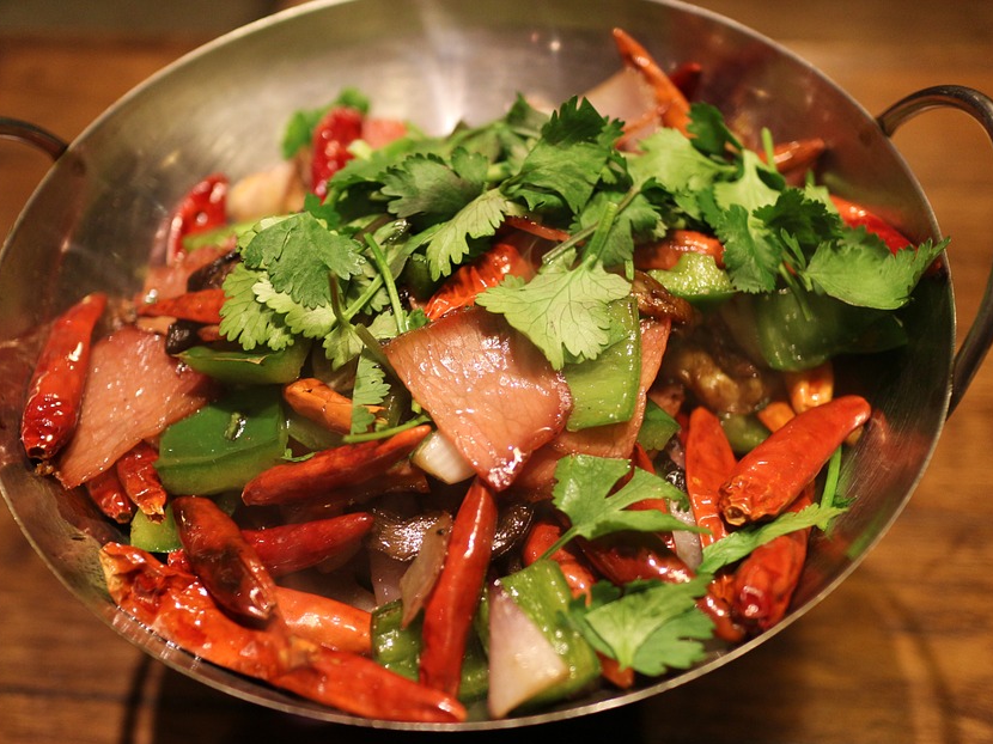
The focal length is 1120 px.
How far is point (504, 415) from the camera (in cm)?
26.7
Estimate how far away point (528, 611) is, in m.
0.255
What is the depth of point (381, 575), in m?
0.286
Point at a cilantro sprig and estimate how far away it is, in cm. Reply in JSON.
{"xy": [609, 500], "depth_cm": 25.8}
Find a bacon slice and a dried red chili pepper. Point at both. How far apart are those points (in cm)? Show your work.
Bacon slice: pixel (599, 434), depth ~ 27.6 cm
Dried red chili pepper: pixel (458, 591), depth ~ 25.3 cm
Gap across the image ~ 4.9 cm
Depth gap = 27.6 - 25.3 = 2.3 cm
Straight-line distance = sqrt(gap across the image**2 + depth gap**2) = sqrt(4.9**2 + 2.3**2) = 5.4 cm
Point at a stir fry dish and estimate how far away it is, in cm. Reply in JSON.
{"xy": [481, 396], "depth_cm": 27.1}
